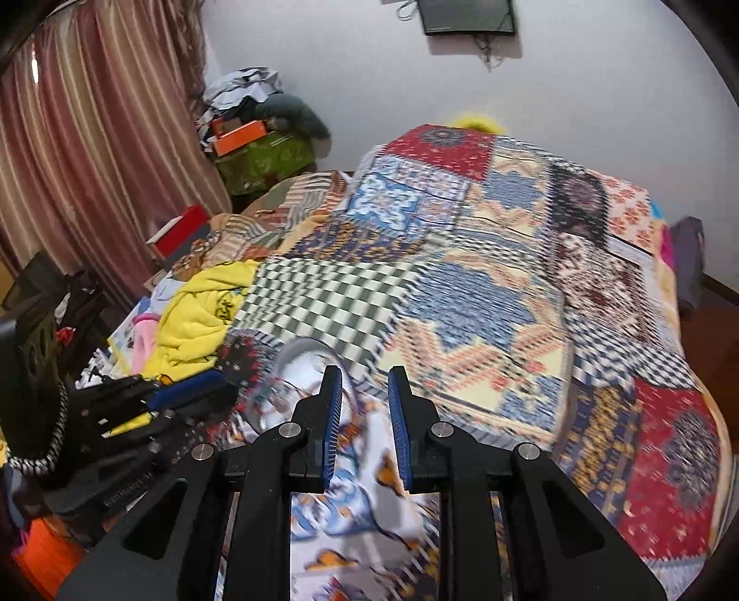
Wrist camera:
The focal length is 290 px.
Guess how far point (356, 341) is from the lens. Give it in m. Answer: 0.273 m
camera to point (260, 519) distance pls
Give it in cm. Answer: 4.5 cm
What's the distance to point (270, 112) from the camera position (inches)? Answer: 46.7 in
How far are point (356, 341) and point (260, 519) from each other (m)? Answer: 0.229 m
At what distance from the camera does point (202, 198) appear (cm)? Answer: 150.5 cm
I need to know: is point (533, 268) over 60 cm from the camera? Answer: no
